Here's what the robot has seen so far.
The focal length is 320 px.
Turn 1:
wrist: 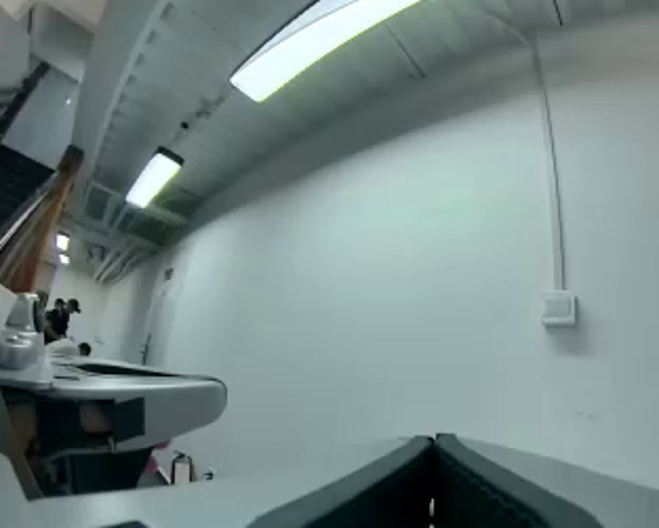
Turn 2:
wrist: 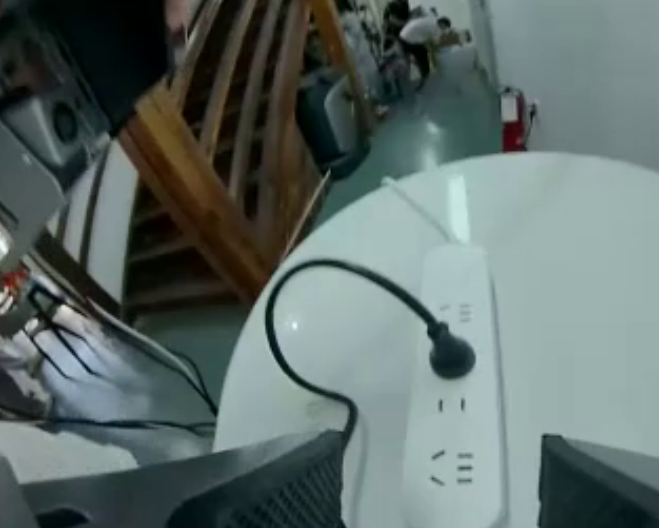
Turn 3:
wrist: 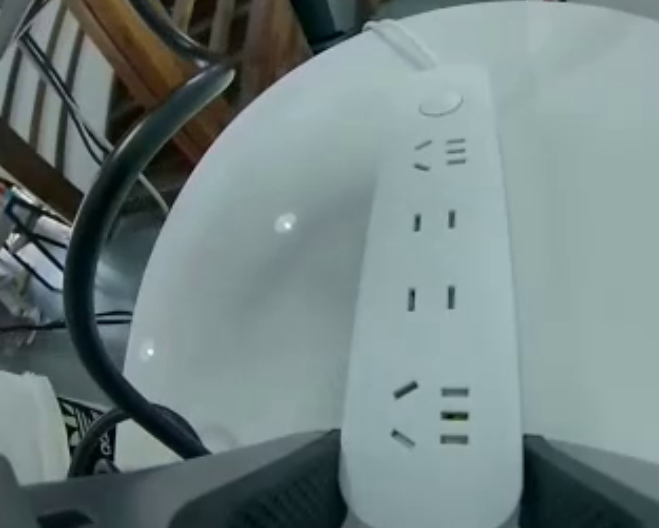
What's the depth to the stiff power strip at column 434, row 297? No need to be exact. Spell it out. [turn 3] nine centimetres
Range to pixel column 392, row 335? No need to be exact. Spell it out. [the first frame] one hundred six centimetres
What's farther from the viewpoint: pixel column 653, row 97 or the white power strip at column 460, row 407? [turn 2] pixel column 653, row 97
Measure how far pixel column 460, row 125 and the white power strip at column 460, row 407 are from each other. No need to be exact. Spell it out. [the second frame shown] two hundred seventy-six centimetres
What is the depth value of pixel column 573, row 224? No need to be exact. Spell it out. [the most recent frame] twelve centimetres
